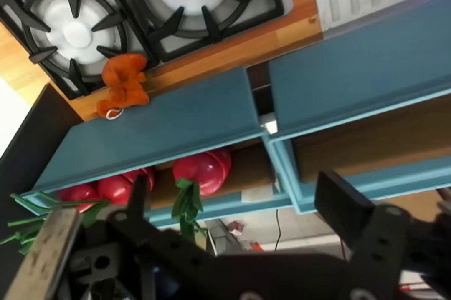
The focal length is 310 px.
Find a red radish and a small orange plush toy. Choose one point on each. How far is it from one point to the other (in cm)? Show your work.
Red radish: at (82, 192), depth ≈ 32.6 cm
Small orange plush toy: at (123, 76), depth ≈ 31.8 cm
Difference across the image ≈ 13.0 cm
Depth difference = 32.6 − 31.8 = 0.8 cm
Total distance = √(difference across the image² + depth difference²) = √(13.0² + 0.8²) = 13.0 cm
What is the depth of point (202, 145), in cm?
24.8
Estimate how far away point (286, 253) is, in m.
0.095
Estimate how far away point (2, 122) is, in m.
1.299
